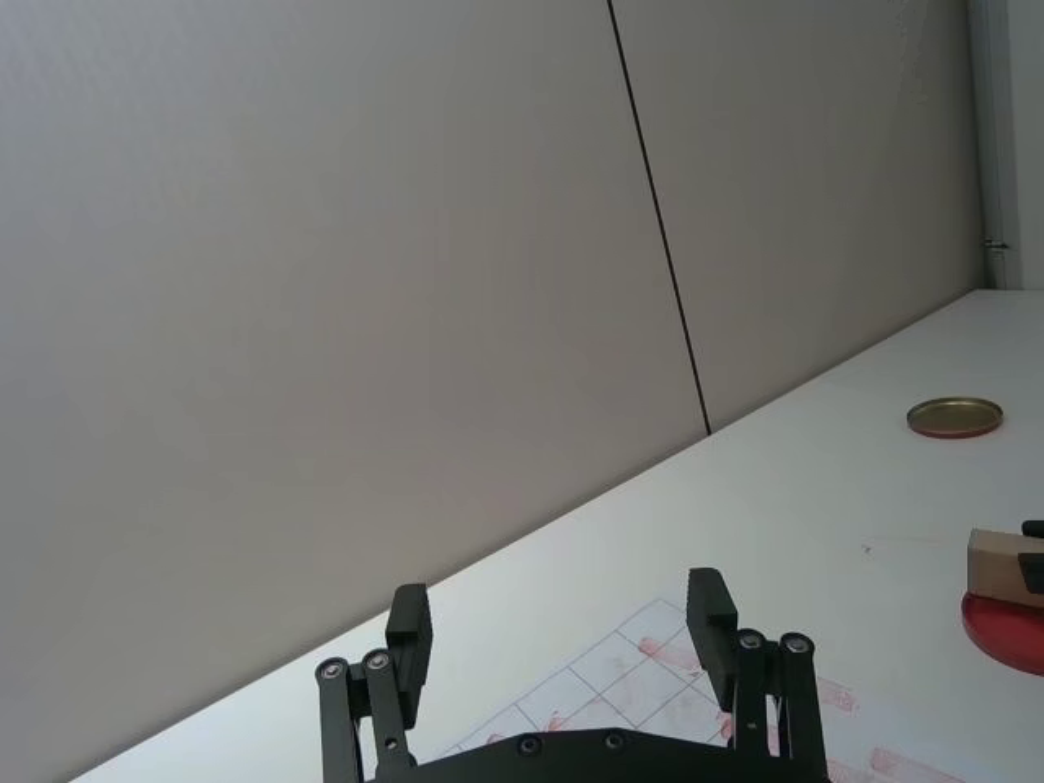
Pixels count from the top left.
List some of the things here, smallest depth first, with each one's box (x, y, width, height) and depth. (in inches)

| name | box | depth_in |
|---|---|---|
| red round lid | [961, 594, 83, 81] | 11.7 |
| brown wooden block | [967, 529, 77, 79] | 12.0 |
| white grid paper | [444, 599, 549, 184] | 13.5 |
| gold jar lid | [907, 396, 96, 43] | 20.2 |

